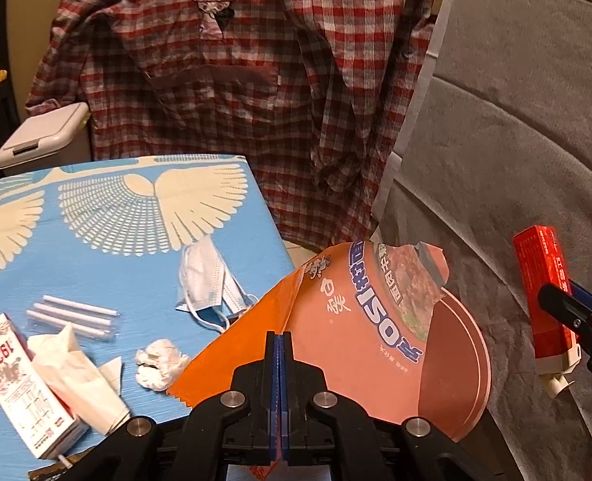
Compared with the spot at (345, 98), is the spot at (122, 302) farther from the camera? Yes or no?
No
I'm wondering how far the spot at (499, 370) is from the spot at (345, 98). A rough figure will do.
49 centimetres
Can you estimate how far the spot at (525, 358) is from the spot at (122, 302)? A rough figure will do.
47 centimetres
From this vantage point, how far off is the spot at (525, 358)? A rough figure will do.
28 centimetres
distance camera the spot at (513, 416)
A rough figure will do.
28 centimetres
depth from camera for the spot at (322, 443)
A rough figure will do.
6 centimetres
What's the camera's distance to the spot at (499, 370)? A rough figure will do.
32 centimetres
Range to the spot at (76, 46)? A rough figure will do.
43 centimetres
